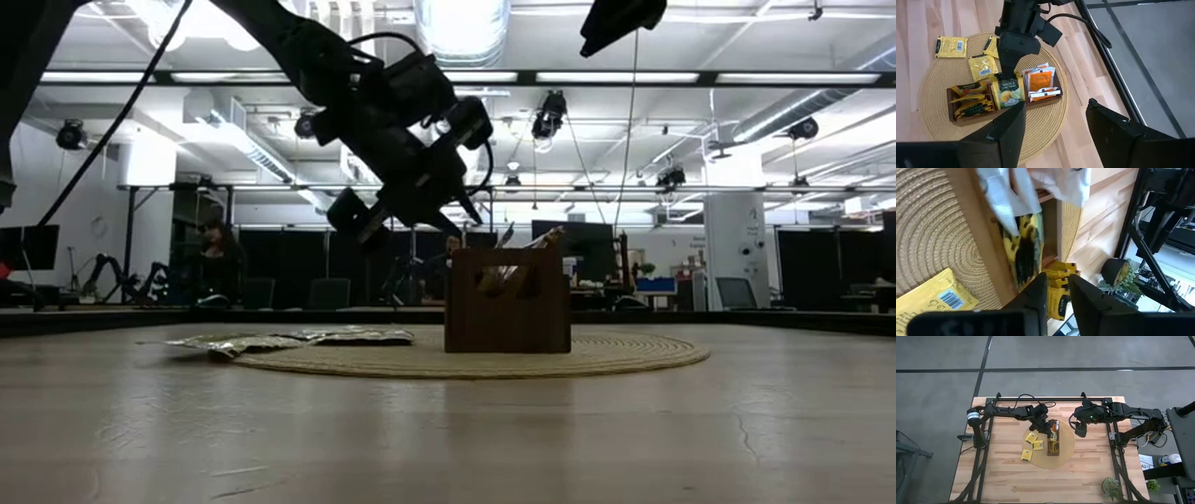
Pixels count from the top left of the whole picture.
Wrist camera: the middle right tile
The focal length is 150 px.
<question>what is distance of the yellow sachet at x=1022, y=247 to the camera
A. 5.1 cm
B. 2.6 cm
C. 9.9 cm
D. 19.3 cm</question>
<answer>C</answer>
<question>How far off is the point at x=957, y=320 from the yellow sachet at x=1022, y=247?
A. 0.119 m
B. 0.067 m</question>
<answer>B</answer>
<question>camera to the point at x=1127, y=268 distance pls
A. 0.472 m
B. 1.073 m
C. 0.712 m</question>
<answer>A</answer>
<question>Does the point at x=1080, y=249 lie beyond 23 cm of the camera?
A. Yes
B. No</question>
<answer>A</answer>
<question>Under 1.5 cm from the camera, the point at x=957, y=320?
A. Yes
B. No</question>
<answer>B</answer>
